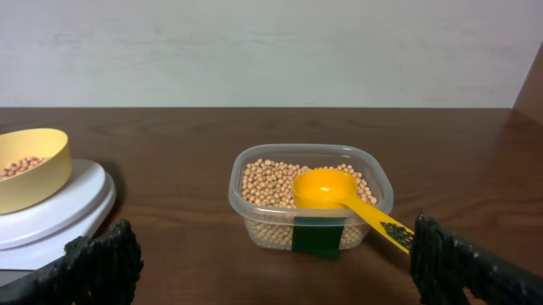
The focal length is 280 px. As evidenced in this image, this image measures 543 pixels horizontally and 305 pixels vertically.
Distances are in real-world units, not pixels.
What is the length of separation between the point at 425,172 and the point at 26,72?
782 millimetres

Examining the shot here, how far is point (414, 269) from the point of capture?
0.089m

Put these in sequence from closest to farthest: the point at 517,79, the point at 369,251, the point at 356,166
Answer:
1. the point at 369,251
2. the point at 356,166
3. the point at 517,79

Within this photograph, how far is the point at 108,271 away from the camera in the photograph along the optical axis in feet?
0.269

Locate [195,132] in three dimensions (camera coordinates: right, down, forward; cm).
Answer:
(-13.8, -3.5, 51.9)

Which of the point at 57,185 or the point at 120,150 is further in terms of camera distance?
the point at 120,150

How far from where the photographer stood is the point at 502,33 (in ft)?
1.789

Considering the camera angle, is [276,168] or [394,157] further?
[394,157]

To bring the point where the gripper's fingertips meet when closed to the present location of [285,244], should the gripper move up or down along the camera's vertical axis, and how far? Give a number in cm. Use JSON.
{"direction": "down", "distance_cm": 6.0}

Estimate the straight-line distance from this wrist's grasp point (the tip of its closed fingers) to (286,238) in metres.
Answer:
0.185

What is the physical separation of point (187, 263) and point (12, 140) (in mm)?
258

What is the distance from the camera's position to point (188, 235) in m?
0.310

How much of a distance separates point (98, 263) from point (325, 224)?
19.4 cm

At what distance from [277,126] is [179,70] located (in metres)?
0.239

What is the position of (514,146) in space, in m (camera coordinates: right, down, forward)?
(0.423, -0.008, 0.469)

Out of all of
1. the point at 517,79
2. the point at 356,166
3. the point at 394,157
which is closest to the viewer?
the point at 356,166

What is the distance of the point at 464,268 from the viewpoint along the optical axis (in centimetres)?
6.7

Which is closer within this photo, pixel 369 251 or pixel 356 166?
pixel 369 251

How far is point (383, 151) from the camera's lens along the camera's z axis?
457mm

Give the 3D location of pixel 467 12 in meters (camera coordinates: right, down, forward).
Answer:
(0.382, -0.267, 0.525)

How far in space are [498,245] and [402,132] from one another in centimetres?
26.0

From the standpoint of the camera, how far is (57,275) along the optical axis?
0.065 metres

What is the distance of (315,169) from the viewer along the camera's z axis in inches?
11.94

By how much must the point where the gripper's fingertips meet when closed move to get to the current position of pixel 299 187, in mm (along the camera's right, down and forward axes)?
(33, 4, 195)

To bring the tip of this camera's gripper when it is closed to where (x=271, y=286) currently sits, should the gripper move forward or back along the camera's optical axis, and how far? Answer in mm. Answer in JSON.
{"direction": "forward", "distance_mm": 162}

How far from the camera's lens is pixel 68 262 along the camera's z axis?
2.71 inches

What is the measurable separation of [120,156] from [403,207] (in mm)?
431
